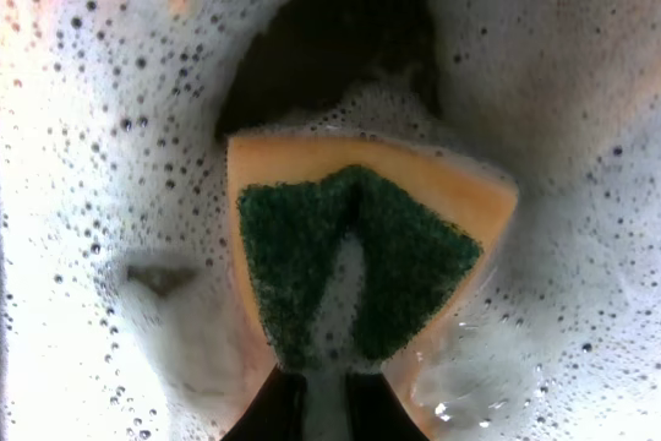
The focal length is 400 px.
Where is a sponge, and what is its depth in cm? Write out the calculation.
Position in the image: (320, 189)
Endpoints: (371, 141), (371, 360)
Apparent size = 360 − 141 = 219 px
Real size ≈ 4.6 cm
Depth = focal length × real size ÷ apparent size = 400 × 4.6 ÷ 219 = 8.4 cm
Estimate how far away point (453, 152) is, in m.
0.084
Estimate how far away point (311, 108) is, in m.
0.083
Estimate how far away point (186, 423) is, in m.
0.099
